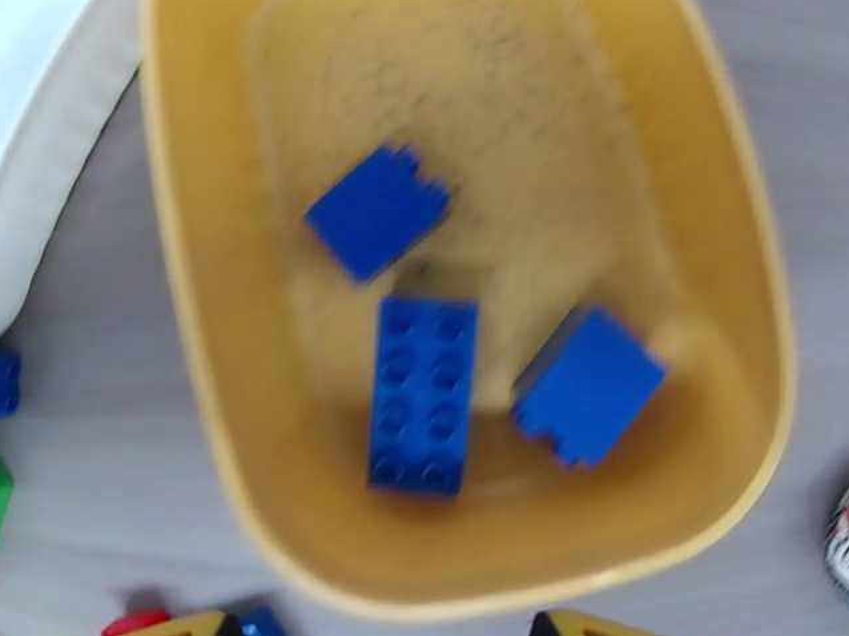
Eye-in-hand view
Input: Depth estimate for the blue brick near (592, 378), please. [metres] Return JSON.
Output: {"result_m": 0.162}
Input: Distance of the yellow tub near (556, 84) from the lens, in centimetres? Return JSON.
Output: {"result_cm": 18.1}
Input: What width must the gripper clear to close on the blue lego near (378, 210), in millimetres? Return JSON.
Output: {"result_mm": 38}
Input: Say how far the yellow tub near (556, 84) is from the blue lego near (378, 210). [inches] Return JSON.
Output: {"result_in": 3.3}
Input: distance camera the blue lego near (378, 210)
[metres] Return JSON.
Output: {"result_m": 0.181}
